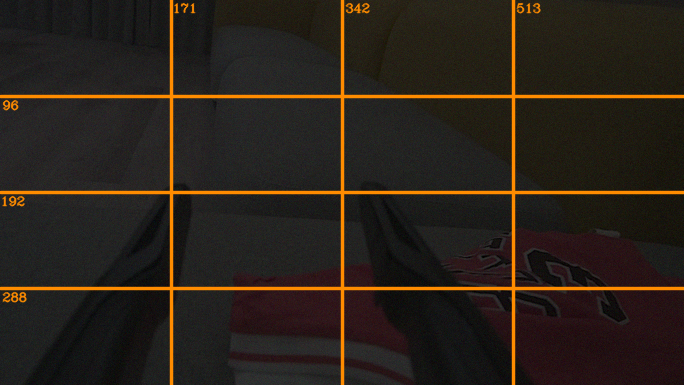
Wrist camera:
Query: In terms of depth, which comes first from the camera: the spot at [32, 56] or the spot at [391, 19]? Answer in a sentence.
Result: Of the spot at [32, 56] and the spot at [391, 19], the shallower in depth is the spot at [391, 19].
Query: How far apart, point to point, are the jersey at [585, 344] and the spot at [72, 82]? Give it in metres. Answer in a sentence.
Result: The distance from the jersey at [585, 344] to the spot at [72, 82] is 2.27 m.
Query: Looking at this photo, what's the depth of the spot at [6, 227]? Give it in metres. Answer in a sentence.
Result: In this image, the depth of the spot at [6, 227] is roughly 0.30 m.
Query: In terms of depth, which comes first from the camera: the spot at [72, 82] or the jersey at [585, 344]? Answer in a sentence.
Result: Between the spot at [72, 82] and the jersey at [585, 344], the one that comes first in depth is the jersey at [585, 344].
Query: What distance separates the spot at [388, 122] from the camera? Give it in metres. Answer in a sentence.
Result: The distance from the camera to the spot at [388, 122] is 0.89 m.
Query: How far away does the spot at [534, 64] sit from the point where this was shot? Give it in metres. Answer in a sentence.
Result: Seen from the camera, the spot at [534, 64] lies at a depth of 0.94 m.
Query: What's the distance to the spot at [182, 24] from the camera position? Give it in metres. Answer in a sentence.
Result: From where the picture was taken, the spot at [182, 24] is about 3.23 m away.
